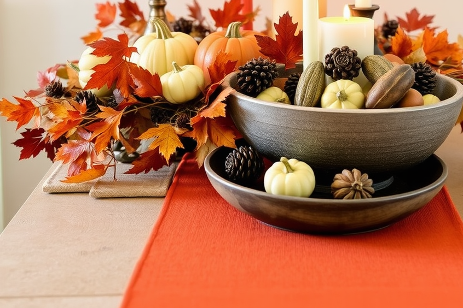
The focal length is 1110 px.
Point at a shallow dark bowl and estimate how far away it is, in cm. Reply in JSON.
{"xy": [330, 208], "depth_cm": 137.6}
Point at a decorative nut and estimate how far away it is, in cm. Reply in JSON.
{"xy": [390, 87], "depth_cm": 143.8}
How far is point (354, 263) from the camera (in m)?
1.36
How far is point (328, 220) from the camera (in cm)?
138.8
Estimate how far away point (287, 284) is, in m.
1.32
